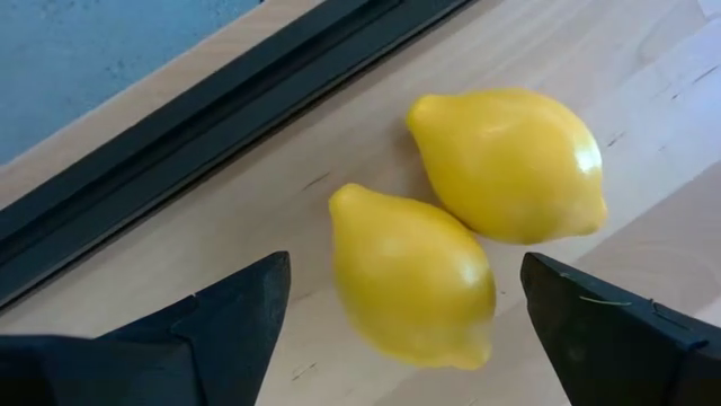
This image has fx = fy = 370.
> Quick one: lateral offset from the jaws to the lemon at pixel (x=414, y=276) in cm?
Right 0.3 centimeters.
